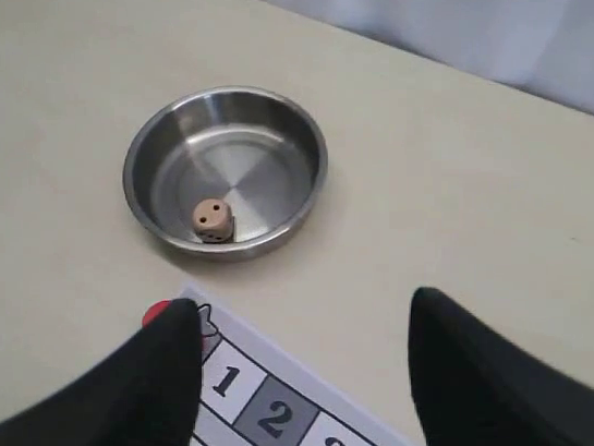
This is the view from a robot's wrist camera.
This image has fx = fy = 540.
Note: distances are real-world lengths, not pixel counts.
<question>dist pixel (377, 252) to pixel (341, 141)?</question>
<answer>0.126 metres</answer>
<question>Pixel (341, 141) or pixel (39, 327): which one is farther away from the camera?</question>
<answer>pixel (341, 141)</answer>
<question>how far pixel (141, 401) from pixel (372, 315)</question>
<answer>0.364 metres</answer>
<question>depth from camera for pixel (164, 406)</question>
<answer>0.092 metres</answer>
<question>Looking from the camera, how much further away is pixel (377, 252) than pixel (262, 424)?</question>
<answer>0.065 metres</answer>
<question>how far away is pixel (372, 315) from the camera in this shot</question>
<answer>0.431 metres</answer>
